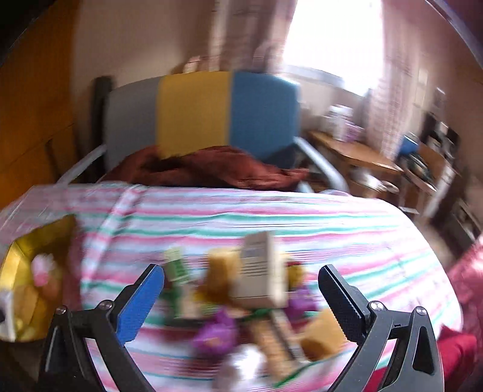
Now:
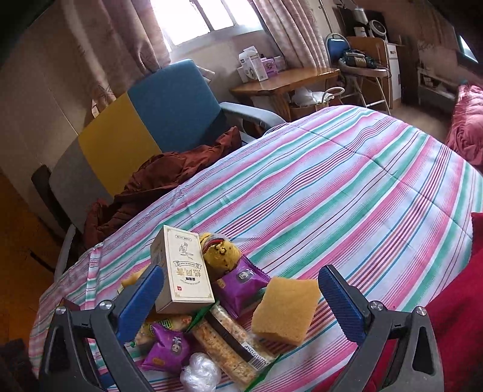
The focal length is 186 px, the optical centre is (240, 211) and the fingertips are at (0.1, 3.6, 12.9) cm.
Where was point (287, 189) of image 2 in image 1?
[343, 250]
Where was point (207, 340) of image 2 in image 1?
[262, 335]
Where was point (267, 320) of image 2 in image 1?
[320, 332]
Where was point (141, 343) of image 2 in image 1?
[188, 318]
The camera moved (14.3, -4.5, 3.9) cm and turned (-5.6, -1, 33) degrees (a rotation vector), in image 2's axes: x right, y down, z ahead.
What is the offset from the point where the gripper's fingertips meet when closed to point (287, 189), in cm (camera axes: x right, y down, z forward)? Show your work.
In image 1: (343, 250)
Lens distortion: too large to triangulate
Estimated depth ≈ 30.1 cm
Right of the camera ≈ 7.8 cm
Down from the camera ≈ -3.6 cm
Offset = (right, down, depth) − fingertips = (7.8, -3.6, 30.1) − (0.1, 3.6, 12.9) = (7.7, -7.2, 17.2) cm
Between the fingers? no
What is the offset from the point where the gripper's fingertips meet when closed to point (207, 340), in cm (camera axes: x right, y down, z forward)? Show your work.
In image 1: (262, 335)
Lens distortion: too large to triangulate
Estimated depth ≈ 16.4 cm
Right of the camera ≈ -3.6 cm
Down from the camera ≈ 14.0 cm
Offset = (right, down, depth) − fingertips = (-3.6, 14.0, 16.4) − (0.1, 3.6, 12.9) = (-3.7, 10.4, 3.5) cm
Between the fingers? no
